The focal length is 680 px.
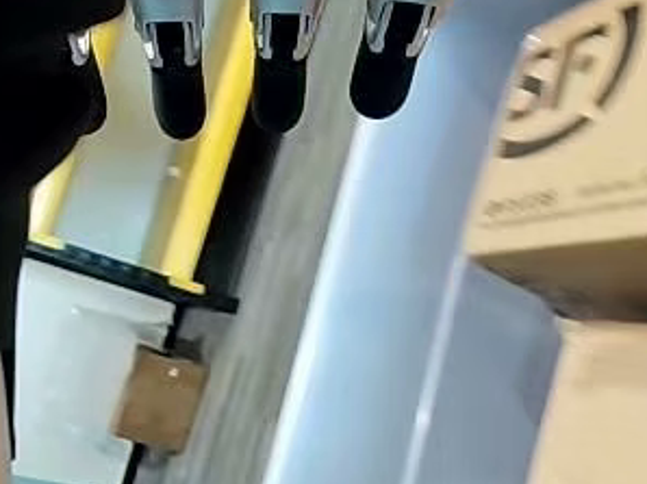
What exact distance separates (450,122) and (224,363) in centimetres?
87.9

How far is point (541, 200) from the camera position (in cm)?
32.8

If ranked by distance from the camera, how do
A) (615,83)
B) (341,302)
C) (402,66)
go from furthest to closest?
1. (341,302)
2. (615,83)
3. (402,66)

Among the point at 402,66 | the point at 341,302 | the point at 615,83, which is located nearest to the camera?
the point at 402,66

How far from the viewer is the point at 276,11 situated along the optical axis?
145 mm

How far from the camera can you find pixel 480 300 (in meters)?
0.408

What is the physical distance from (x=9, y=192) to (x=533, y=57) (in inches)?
13.65

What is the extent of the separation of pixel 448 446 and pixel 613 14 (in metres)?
0.234

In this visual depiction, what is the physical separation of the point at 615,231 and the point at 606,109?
0.058 metres

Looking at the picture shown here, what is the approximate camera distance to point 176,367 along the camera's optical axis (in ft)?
4.038

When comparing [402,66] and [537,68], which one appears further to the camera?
[537,68]

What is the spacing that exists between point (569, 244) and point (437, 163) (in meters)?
0.116

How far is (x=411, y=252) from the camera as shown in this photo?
0.400 m

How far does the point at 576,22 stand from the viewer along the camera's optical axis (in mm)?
349

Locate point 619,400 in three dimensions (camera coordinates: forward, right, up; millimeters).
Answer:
(313, 126, -68)

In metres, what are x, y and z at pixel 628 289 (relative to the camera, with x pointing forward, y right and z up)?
(0.327, 0.135, -0.022)

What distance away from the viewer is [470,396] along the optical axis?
1.318ft

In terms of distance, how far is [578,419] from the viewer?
327 millimetres

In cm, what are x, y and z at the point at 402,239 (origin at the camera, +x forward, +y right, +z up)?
(39.9, 4.4, 0.1)

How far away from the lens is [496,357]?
40.8cm

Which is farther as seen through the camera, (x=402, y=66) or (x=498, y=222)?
(x=498, y=222)

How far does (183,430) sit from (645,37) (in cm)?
108.3
